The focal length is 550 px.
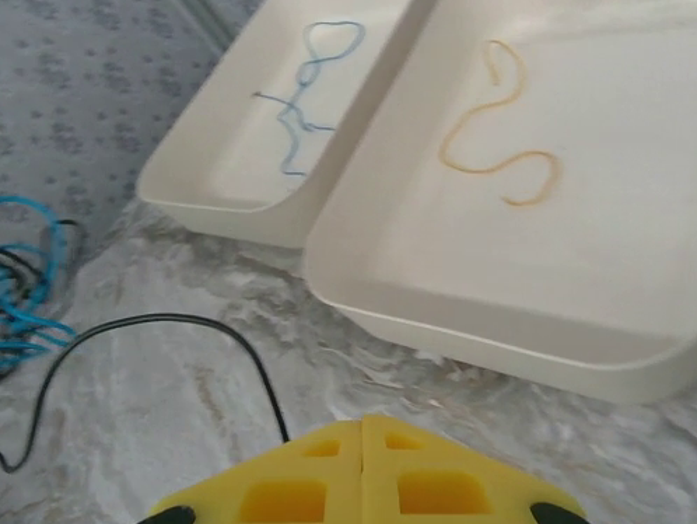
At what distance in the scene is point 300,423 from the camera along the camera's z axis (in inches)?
16.07

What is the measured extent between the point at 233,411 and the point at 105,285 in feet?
0.994

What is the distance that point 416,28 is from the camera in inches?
20.28

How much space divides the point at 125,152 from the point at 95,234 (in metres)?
0.128

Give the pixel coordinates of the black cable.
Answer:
(170, 318)

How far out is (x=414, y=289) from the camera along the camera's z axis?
0.416 m

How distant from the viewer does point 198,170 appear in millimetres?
639

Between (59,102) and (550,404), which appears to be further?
(59,102)

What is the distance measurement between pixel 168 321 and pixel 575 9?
19.20 inches

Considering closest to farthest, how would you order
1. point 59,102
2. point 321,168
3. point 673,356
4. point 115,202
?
point 673,356 → point 321,168 → point 59,102 → point 115,202

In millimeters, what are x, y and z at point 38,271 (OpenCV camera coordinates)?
(-415, 12, 733)

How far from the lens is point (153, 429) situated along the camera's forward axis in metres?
0.483

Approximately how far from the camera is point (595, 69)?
0.442m

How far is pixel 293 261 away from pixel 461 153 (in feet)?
0.591

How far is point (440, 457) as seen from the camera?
7.6cm

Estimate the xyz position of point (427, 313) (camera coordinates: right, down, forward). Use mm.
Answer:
(57, 37, 397)

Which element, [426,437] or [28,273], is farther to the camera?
[28,273]

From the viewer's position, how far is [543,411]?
325 mm
